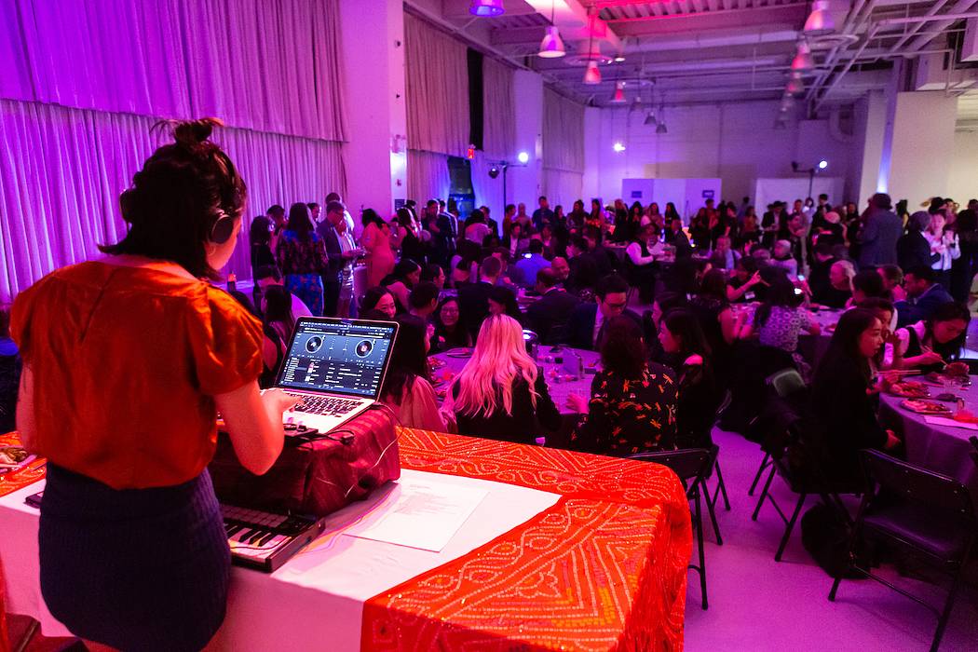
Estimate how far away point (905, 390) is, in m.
3.604
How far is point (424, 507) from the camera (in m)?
1.531
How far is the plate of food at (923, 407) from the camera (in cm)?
331.6
